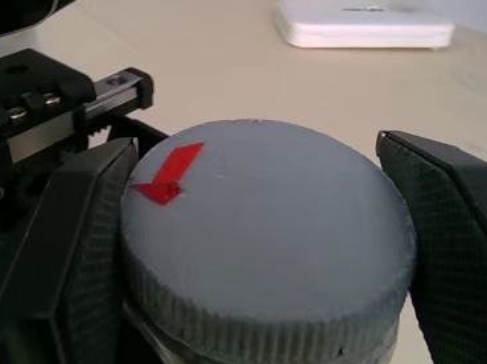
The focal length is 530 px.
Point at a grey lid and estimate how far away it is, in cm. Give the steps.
Position in the image: (263, 223)
Edges: (124, 243), (413, 243)
Size in the image = 413 - 124 = 289 px
True size ≈ 4.4 cm
Distance = focal length · true size / size in the image = 530 · 4.4 / 289 = 8.1 cm
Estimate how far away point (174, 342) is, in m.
0.075
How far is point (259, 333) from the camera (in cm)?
6.8
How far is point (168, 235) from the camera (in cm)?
8.0
